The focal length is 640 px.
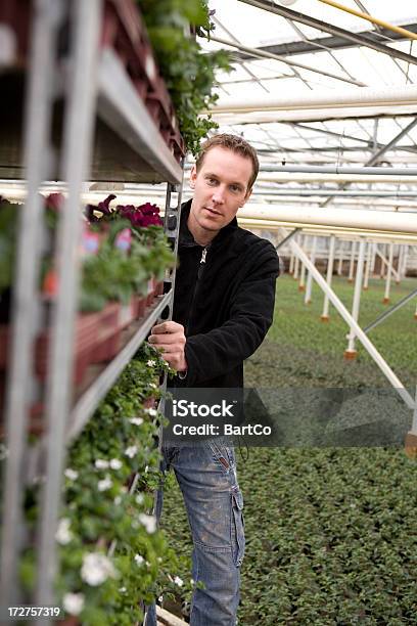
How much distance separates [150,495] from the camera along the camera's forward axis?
75.4 inches

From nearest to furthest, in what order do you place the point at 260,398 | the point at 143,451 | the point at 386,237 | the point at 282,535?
the point at 143,451 < the point at 282,535 < the point at 260,398 < the point at 386,237

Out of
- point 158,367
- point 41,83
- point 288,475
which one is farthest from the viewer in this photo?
point 288,475

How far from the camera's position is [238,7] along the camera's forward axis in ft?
23.0

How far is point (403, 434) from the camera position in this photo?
5.08m

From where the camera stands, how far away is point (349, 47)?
778cm

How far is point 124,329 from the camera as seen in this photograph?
4.19 feet

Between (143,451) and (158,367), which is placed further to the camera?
(158,367)

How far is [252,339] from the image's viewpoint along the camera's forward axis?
1978 mm

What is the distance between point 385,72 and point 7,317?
8.78 metres

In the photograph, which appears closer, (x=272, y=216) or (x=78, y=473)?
(x=78, y=473)

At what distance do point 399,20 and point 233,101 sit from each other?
4264 millimetres

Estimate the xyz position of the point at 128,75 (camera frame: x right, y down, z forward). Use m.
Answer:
(-0.13, -0.37, 1.00)

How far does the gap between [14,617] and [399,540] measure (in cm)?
295

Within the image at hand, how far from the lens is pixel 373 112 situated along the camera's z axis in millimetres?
4004

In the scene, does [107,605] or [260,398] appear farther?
[260,398]

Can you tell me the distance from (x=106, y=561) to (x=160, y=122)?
85 cm

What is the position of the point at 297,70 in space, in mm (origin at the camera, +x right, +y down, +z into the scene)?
(1250, -3394, 9000)

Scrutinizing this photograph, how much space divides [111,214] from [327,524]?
2.45 metres

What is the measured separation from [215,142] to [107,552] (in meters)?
1.40

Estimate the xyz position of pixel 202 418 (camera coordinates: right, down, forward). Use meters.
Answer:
(-0.02, 0.36, 2.17)

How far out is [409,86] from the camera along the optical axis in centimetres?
291

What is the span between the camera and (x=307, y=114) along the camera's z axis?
3955 mm
